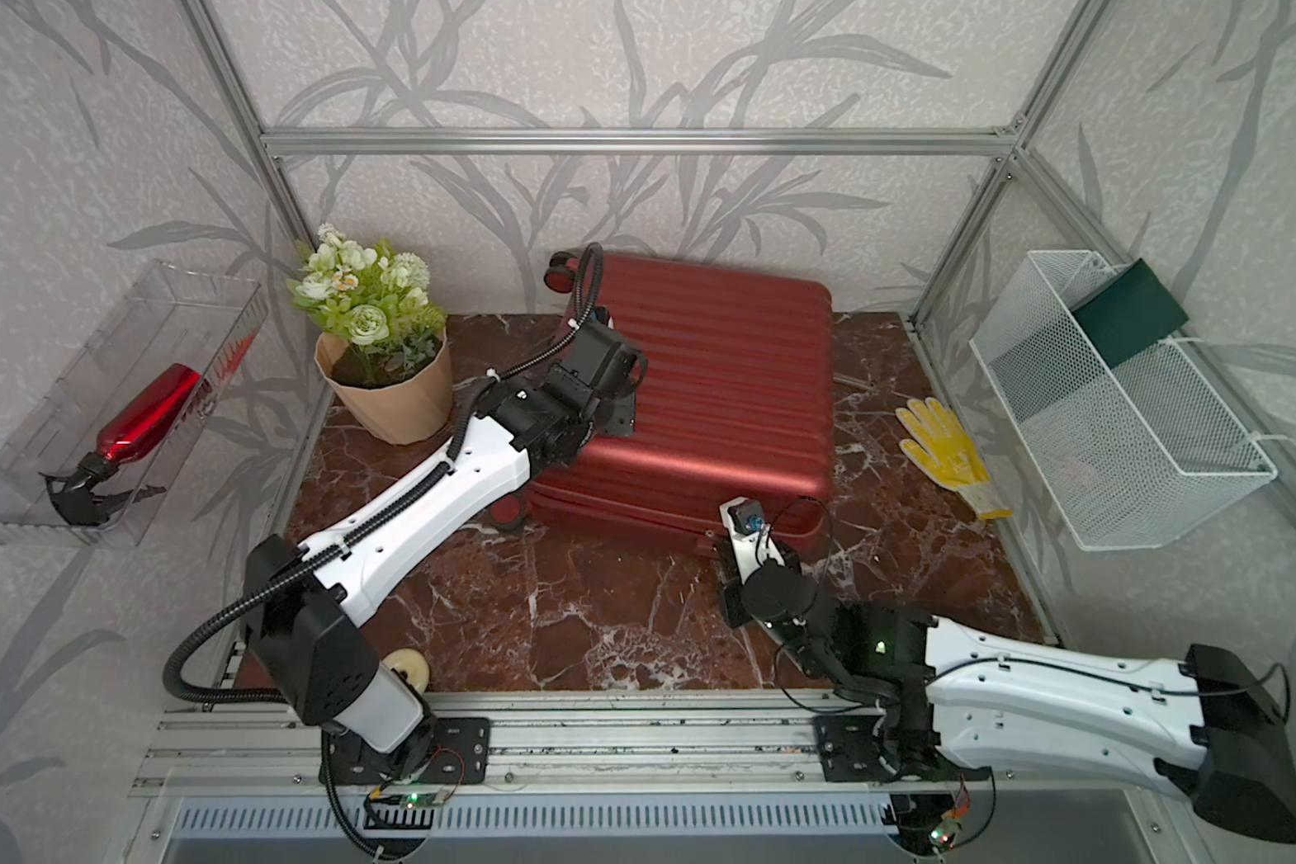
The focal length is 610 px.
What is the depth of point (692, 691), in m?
0.81
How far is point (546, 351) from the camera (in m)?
0.59
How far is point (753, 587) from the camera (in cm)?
58.9
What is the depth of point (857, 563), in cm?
90.9
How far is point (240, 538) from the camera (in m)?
0.94
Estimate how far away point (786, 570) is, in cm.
58.2
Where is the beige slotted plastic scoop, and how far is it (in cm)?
(848, 355), 117.8 cm
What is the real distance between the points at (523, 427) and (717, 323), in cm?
45.8
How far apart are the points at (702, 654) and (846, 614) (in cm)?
29.7
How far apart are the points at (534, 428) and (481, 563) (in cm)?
47.2
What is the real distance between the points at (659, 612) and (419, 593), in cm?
34.6
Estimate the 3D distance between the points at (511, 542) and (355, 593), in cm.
51.9
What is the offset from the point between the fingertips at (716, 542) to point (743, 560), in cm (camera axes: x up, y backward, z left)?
1.0, 10.6, -1.1
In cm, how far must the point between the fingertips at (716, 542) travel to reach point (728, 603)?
10.9
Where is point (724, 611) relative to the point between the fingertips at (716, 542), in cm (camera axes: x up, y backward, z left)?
-4.8, 10.0, 0.9
